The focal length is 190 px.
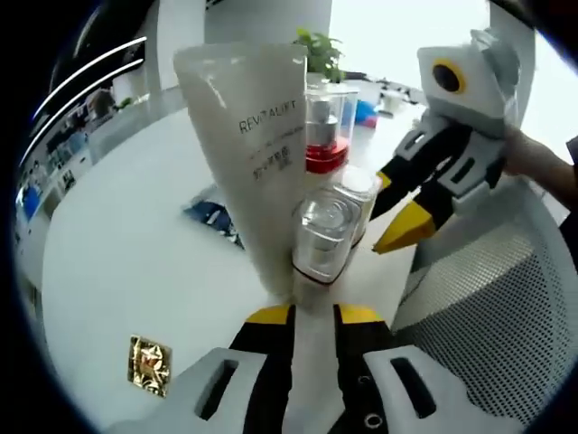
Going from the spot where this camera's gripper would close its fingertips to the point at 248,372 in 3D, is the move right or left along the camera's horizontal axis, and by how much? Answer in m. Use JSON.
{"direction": "left", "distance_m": 0.018}

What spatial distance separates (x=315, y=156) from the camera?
0.103m

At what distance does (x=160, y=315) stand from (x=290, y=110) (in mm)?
225

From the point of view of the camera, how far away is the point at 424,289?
0.188 m

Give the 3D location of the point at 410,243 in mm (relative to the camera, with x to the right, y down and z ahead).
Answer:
(70, 14, 117)

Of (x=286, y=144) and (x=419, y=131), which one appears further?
(x=419, y=131)

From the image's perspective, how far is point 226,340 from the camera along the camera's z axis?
0.141 m

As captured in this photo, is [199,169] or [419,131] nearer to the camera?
[419,131]

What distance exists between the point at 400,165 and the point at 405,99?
3.654ft

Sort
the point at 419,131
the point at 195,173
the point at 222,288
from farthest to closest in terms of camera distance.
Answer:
the point at 195,173, the point at 222,288, the point at 419,131

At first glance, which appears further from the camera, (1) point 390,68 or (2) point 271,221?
(1) point 390,68

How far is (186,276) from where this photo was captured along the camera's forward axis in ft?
0.590

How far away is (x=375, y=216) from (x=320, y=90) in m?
0.110

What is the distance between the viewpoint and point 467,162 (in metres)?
0.094

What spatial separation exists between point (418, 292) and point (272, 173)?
0.214m

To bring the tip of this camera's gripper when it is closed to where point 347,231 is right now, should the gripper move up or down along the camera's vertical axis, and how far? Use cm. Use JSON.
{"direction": "up", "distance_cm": 4.7}

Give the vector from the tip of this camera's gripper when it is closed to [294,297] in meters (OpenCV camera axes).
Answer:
(-0.010, 0.022, 0.052)

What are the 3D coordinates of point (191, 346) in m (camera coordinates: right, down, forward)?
(-0.111, 0.119, 0.130)

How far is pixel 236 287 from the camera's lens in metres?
0.179

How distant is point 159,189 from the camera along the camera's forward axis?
0.919 ft

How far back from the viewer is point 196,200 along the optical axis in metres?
0.259

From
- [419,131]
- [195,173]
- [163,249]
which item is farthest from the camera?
[195,173]

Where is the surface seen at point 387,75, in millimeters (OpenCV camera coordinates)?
(855, -1569, 1460)

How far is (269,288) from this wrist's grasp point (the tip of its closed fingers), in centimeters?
3.2

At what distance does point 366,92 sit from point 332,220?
572 mm

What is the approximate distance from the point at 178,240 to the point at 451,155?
0.318 meters

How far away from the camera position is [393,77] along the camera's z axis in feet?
4.761
